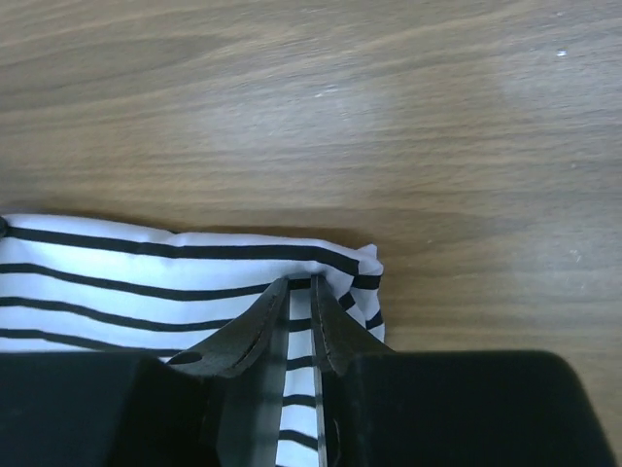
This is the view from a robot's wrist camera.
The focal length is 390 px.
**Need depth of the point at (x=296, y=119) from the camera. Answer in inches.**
5.7 in

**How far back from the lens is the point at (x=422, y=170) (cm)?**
13.7 cm

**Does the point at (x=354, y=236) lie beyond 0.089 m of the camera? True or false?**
true

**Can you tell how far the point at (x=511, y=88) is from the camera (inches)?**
4.8 in

